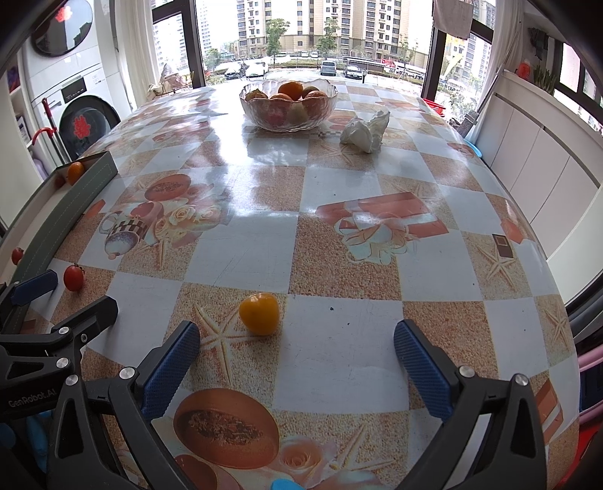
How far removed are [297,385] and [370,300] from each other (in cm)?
6.0

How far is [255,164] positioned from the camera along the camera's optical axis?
204 millimetres

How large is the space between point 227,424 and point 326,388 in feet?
0.166

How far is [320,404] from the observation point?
0.091m

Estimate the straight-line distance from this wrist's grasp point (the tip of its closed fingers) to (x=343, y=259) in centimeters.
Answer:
4.6

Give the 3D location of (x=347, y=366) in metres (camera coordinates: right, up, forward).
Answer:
(0.025, -0.053, 0.102)

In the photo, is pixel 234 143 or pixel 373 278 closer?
pixel 373 278

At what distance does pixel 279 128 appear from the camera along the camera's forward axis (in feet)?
0.776

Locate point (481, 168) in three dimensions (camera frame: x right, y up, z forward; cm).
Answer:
(24.3, 11.7, 21.3)

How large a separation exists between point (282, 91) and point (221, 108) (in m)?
0.132

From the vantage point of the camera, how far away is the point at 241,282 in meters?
0.131

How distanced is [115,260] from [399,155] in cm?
28.8

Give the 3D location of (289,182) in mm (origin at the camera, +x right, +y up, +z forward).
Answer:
(-5, 63, 186)

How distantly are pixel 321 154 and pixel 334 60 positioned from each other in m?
3.713

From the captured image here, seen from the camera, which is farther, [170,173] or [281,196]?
[170,173]

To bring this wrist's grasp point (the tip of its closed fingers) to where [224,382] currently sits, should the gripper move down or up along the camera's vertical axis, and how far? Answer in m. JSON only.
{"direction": "down", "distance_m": 0.024}

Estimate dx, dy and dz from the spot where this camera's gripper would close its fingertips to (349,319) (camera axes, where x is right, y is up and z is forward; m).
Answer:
(0.027, 0.004, -0.013)

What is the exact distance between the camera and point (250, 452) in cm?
7.6

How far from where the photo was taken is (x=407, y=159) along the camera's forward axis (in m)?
0.214

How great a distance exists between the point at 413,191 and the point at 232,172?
0.165 m

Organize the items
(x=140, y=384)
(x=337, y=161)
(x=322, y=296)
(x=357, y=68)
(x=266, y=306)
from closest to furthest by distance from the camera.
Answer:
(x=140, y=384), (x=266, y=306), (x=322, y=296), (x=337, y=161), (x=357, y=68)

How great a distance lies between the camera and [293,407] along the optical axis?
0.297ft

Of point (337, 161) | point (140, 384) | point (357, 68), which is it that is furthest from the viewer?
point (357, 68)

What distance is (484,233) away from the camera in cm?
15.1

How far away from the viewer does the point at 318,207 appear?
16.6cm

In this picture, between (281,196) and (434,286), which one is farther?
(281,196)

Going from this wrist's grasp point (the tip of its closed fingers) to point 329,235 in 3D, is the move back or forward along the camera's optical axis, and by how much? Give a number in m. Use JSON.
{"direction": "forward", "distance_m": 0.020}
